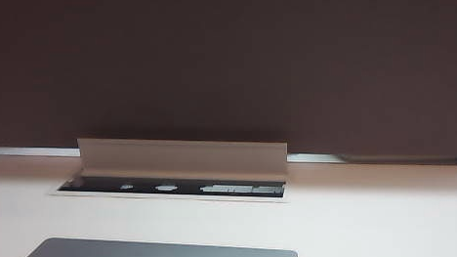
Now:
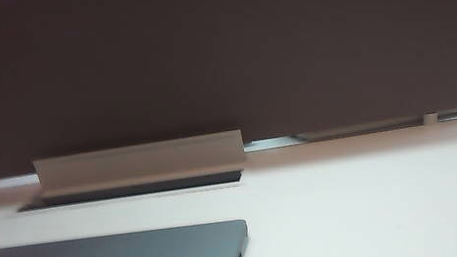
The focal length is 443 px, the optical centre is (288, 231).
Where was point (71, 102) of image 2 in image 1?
[126, 88]
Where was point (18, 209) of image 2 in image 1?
[59, 187]
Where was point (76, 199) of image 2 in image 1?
[119, 186]
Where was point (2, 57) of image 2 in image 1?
[63, 32]
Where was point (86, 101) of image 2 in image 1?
[140, 89]
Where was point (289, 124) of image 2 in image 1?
[334, 145]
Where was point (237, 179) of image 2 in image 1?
[281, 194]
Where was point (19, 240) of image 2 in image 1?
[66, 226]
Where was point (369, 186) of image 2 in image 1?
[410, 230]
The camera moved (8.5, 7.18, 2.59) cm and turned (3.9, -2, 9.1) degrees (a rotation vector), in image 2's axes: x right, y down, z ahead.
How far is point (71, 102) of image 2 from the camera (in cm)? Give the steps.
Same point in image 1: (126, 88)
Lens distortion: small
Corrected for the turn = (126, 88) rotated by (-3.9, 2, -9.1) degrees = (128, 147)
Disparity in x = 128 - 71 = 57 px
Pixels from centre = 128 - 288 = -160 px
Depth = (focal length * move right - pixels from centre * move ahead) / disparity = (443 * 8.5 - (-160) * 2.59) / 57 = (3765.5 - (-414.4)) / 57 = 4179.9 / 57 = 73.3 cm
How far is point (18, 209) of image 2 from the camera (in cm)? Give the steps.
Same point in image 1: (59, 187)
Lens distortion: small
Corrected for the turn = (59, 187) rotated by (-3.9, 2, -9.1) degrees = (77, 252)
Disparity in x = 77 - 18 = 59 px
Pixels from centre = 77 - 288 = -211 px
Depth = (focal length * move right - pixels from centre * move ahead) / disparity = (443 * 8.5 - (-211) * 2.59) / 59 = (3765.5 - (-546.49)) / 59 = 4311.99 / 59 = 73.1 cm
